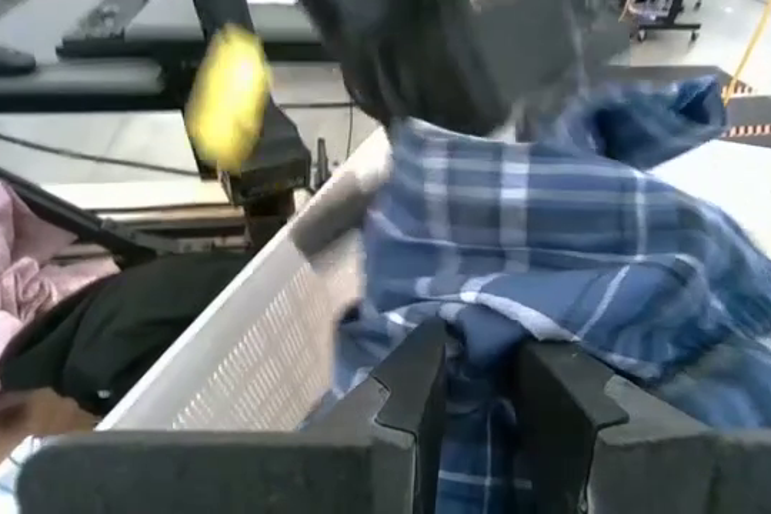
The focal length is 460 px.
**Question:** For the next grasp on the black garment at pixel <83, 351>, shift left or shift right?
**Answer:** Left

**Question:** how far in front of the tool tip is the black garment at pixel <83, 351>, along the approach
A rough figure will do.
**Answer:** 0.17 m

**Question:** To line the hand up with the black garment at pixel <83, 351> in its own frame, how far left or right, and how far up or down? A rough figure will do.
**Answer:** 0.24 m to the left and 0.11 m down

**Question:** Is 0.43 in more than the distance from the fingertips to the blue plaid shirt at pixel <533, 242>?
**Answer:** No

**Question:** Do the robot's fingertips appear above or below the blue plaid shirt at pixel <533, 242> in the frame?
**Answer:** Below

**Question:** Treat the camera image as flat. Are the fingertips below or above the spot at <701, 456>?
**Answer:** Above

